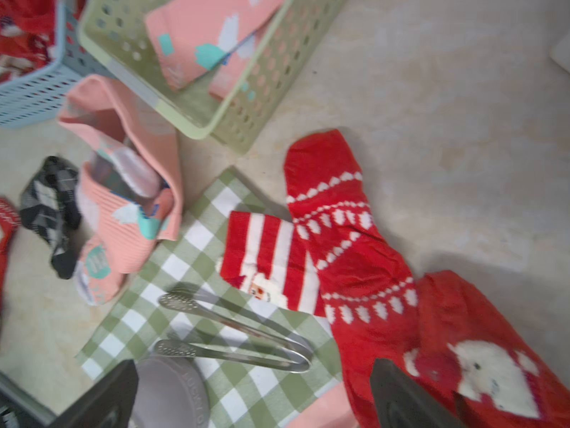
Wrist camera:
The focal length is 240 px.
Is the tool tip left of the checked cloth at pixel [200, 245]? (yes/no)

no

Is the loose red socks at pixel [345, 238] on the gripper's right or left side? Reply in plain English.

In the photo, the loose red socks at pixel [345, 238] is found to the right of the gripper.

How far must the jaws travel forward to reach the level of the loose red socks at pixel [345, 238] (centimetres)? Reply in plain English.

In the pointing direction, the distance still to close between the jaws and the loose red socks at pixel [345, 238] is 13.0 centimetres.

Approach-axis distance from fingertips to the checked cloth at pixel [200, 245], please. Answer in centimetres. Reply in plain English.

The remaining forward travel before the fingers are even with the checked cloth at pixel [200, 245] is 16.9 centimetres.

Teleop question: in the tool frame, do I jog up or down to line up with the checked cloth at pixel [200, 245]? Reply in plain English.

In the end effector's frame, the vertical direction toward the checked cloth at pixel [200, 245] is down.

